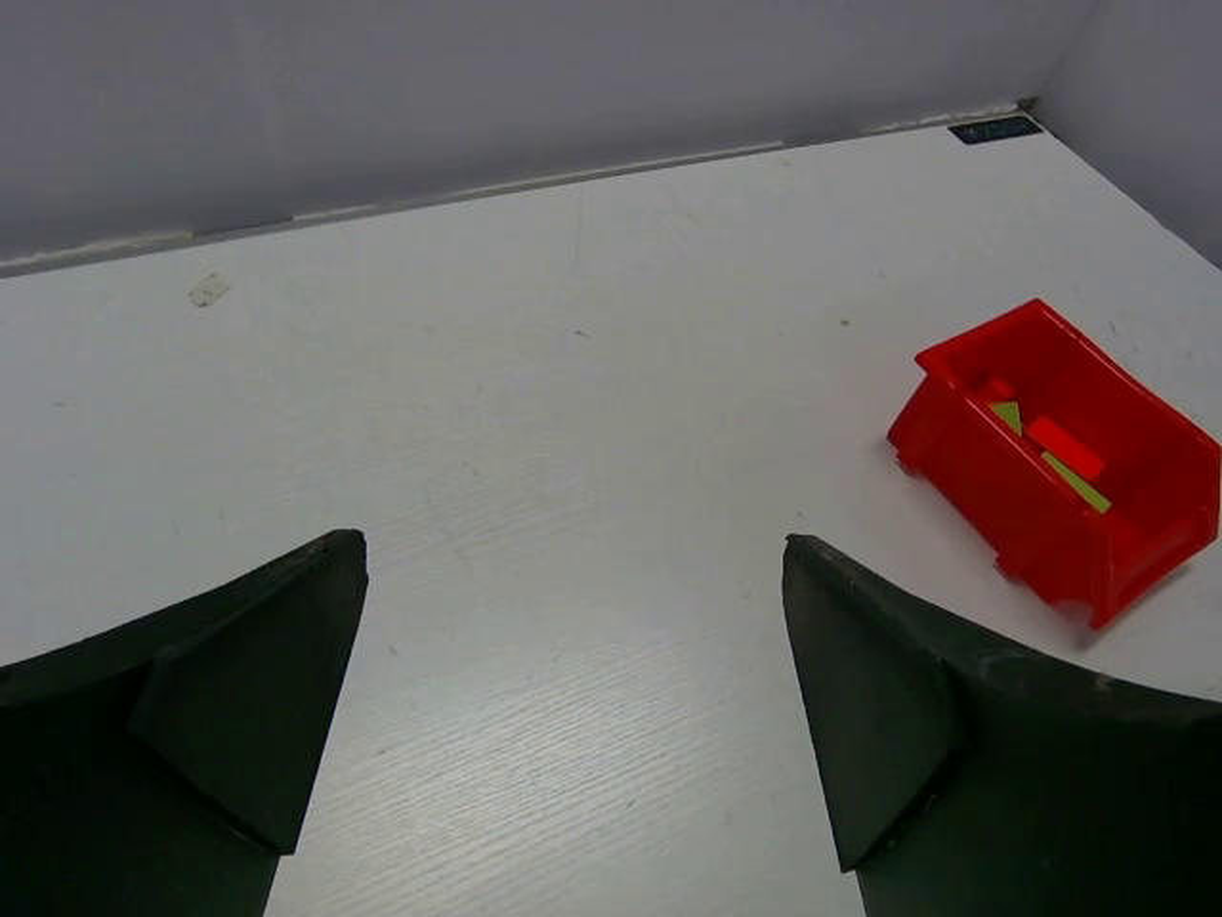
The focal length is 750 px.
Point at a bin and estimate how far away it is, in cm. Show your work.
Location: (993, 488)
Opposite edges: (921, 354), (1181, 564)
Span in pixels = √((1181 - 921)² + (564 - 354)²) = 334 px
Real span ≈ 19.8 cm
Distance = focal length × real span / span in pixels = 750 × 19.8 / 334 = 44.5 cm
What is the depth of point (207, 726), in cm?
9.2
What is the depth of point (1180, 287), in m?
0.650
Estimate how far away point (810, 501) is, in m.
0.478
